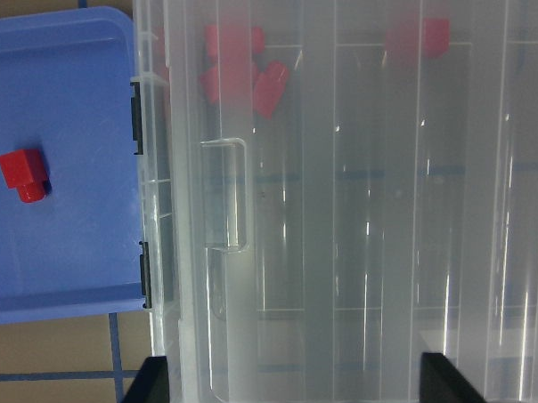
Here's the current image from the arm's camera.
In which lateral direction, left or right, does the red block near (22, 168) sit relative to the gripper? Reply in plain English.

From what I can see, left.

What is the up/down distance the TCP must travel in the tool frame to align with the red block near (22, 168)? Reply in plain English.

Nudge it 7.7 cm up.

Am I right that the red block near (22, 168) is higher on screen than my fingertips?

Yes.

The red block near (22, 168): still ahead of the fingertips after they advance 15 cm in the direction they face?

Yes

